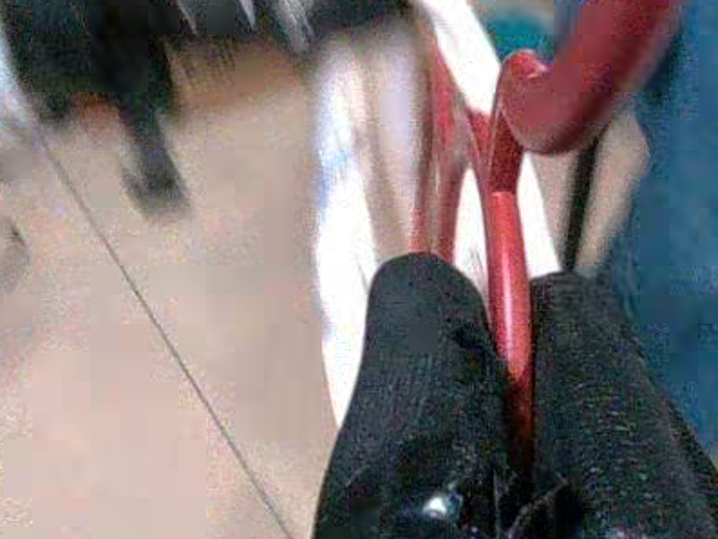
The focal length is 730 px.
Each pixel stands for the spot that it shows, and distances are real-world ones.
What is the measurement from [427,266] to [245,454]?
38.42 inches

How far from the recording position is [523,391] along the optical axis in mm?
74

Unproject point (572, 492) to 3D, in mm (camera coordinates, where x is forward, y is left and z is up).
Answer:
(60, -18, -19)

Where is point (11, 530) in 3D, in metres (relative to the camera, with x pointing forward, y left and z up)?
(0.997, 0.435, -0.329)

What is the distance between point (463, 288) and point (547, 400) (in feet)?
0.065

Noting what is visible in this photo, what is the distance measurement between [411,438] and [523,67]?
3.6 cm

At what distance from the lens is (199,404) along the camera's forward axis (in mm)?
1082

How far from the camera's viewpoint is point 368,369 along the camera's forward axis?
2.96 inches

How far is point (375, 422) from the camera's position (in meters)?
0.068

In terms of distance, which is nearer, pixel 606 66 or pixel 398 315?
pixel 606 66

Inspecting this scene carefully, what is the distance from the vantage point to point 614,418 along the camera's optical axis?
0.210 ft

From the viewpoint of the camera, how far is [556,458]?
6.3cm

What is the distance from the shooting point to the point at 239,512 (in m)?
0.964

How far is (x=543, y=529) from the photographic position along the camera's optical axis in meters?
0.061

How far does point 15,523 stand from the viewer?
1001 millimetres

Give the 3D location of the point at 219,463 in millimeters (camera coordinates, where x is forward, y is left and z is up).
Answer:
(1014, 181, -258)

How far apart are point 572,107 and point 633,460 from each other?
0.031 m
